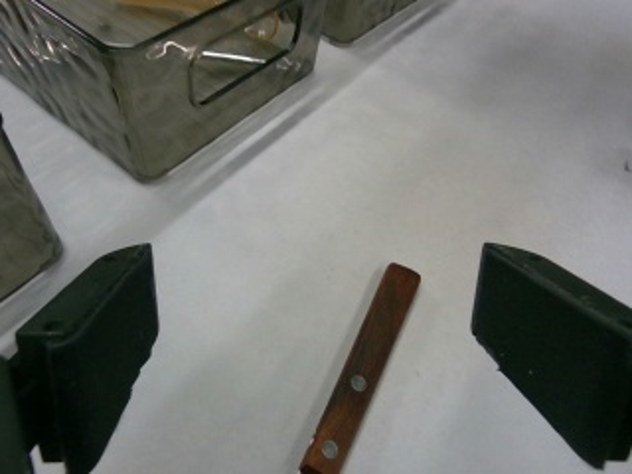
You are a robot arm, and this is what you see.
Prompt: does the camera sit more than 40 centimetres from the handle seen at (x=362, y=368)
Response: No.

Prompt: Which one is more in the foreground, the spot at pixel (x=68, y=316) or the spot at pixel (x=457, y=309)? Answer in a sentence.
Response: Of the two, the spot at pixel (x=68, y=316) and the spot at pixel (x=457, y=309), the one nearest the camera is the spot at pixel (x=68, y=316).

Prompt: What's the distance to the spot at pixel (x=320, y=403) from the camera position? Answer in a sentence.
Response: Measured from the camera, the spot at pixel (x=320, y=403) is 16.9 centimetres away.

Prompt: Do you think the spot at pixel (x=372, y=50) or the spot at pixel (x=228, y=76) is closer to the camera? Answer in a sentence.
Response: Of the spot at pixel (x=372, y=50) and the spot at pixel (x=228, y=76), the one in front from the camera's view is the spot at pixel (x=228, y=76).

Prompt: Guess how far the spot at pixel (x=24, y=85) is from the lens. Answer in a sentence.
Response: The spot at pixel (x=24, y=85) appears at a camera distance of 22.9 centimetres.

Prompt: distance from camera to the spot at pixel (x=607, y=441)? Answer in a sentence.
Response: The spot at pixel (x=607, y=441) lies at roughly 7.2 centimetres from the camera.

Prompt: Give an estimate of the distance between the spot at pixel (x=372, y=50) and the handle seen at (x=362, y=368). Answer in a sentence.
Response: Measured in 3D, the distance from the spot at pixel (x=372, y=50) to the handle seen at (x=362, y=368) is 24.3 centimetres.

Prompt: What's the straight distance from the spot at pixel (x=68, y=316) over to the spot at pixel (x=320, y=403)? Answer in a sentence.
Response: The actual distance between the spot at pixel (x=68, y=316) and the spot at pixel (x=320, y=403) is close to 12.5 centimetres.

